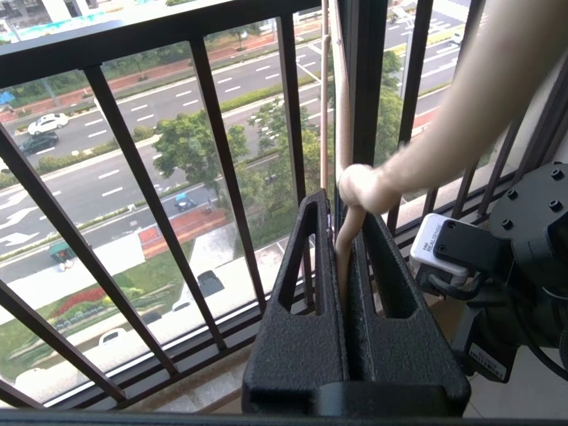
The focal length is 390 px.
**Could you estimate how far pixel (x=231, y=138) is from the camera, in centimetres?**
I'd estimate 58.3 centimetres.

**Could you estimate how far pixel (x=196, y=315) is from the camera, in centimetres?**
I'd estimate 82.4 centimetres.

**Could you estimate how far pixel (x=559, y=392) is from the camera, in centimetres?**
I'd estimate 98.7 centimetres.

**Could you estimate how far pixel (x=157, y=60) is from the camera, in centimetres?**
I'd estimate 47.5 centimetres.

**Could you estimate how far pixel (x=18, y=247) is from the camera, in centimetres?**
I'd estimate 54.9 centimetres.

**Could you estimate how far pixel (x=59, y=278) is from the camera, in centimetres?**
I'd estimate 61.2 centimetres.

